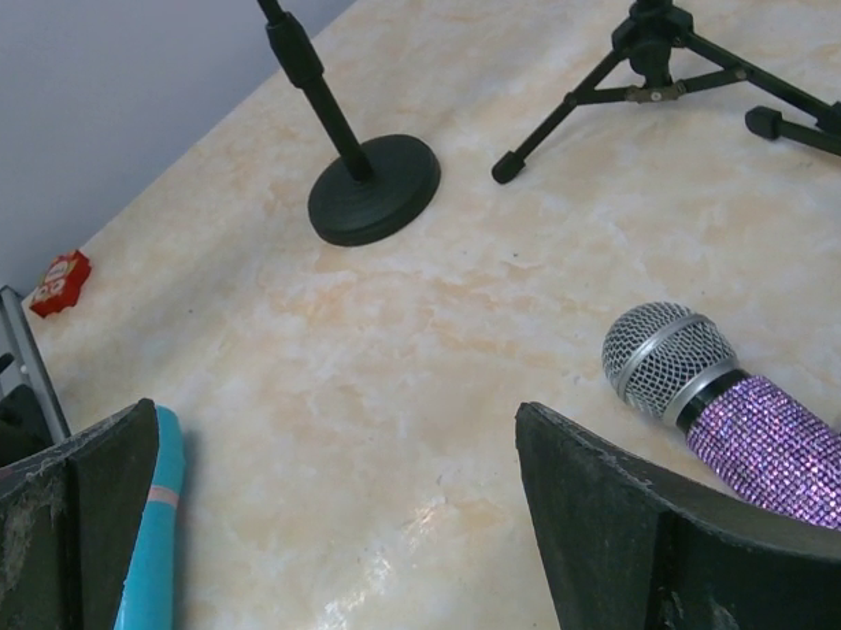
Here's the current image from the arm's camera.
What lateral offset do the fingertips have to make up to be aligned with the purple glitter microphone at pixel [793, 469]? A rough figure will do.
16 cm to the right, approximately.

